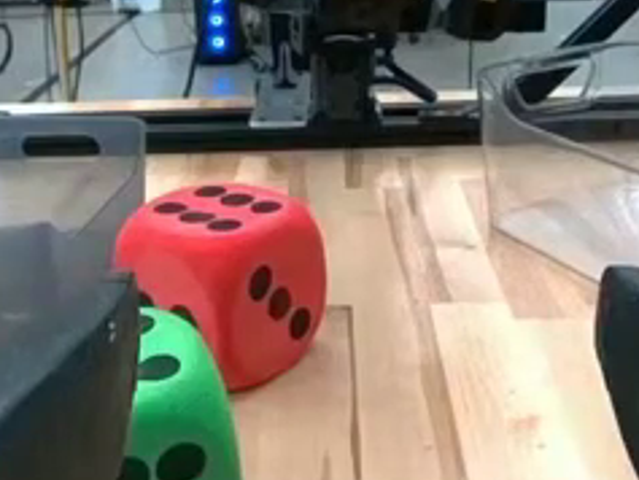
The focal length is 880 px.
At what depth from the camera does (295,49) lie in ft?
2.448

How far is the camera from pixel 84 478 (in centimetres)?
8.8

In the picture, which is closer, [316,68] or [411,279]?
[411,279]

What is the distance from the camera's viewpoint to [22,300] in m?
0.441

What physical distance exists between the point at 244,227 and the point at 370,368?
0.102 metres

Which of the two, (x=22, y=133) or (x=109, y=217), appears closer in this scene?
(x=109, y=217)

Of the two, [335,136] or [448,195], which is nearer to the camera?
[448,195]

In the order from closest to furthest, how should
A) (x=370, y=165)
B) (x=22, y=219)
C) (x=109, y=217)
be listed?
1. (x=109, y=217)
2. (x=22, y=219)
3. (x=370, y=165)

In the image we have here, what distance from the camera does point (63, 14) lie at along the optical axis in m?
1.371

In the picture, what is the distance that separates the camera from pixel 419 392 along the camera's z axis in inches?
16.82

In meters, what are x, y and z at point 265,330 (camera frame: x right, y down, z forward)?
(-0.026, 0.042, 0.420)

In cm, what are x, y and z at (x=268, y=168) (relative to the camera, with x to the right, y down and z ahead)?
(-4.3, -6.0, 71.4)

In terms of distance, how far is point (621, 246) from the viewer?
19.46 inches

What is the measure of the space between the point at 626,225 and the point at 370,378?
16.9 centimetres

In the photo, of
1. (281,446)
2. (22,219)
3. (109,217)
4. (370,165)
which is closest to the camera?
(281,446)

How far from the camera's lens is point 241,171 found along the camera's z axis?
2.333ft

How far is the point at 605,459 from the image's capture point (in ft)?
1.240

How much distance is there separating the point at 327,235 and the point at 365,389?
0.182 m

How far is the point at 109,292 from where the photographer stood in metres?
0.099

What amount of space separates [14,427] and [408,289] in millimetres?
458

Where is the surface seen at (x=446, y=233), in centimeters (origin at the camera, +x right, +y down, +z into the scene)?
(8.4, -0.6, 59.4)

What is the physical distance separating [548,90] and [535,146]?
0.224 meters
